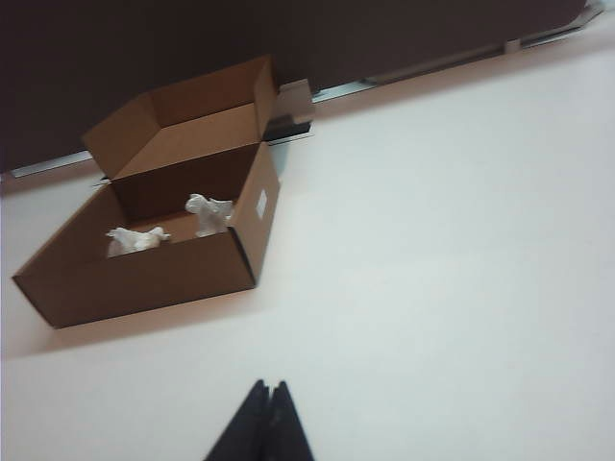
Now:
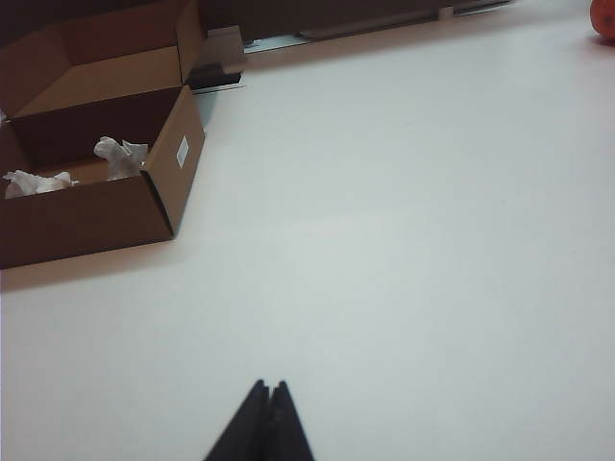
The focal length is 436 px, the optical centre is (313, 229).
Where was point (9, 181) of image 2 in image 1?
[111, 238]
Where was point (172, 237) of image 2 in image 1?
[254, 286]
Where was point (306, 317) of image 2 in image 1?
[388, 368]
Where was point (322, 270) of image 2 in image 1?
[402, 319]
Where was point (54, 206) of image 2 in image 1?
[152, 261]
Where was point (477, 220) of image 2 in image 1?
[564, 264]
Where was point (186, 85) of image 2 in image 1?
[263, 142]
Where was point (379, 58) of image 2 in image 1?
[446, 97]
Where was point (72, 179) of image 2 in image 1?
[165, 232]
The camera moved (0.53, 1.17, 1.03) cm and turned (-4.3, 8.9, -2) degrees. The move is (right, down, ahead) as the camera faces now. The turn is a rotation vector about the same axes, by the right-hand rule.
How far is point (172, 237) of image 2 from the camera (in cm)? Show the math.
In image 1: (254, 286)
Lens distortion: small
Without the rotation = (254, 286) rotated by (4.3, -8.9, 2) degrees = (182, 251)
Parallax in y = 251 - 237 = 14 px
Pixels from centre = 251 - 229 = 22 px
Depth = (focal length * move down - pixels from centre * move ahead) / parallax = (436 * 1.17 - 22 * 1.03) / 14 = (510.12 - 22.66) / 14 = 487.46 / 14 = 34.8 cm
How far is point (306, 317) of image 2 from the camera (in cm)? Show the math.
In image 1: (388, 368)
Lens distortion: small
Without the rotation = (388, 368) rotated by (4.3, -8.9, 2) degrees = (315, 332)
Parallax in y = 332 - 317 = 15 px
Pixels from centre = 332 - 229 = 103 px
Depth = (focal length * move down - pixels from centre * move ahead) / parallax = (436 * 1.17 - 103 * 1.03) / 15 = (510.12 - 106.09) / 15 = 404.03 / 15 = 26.9 cm
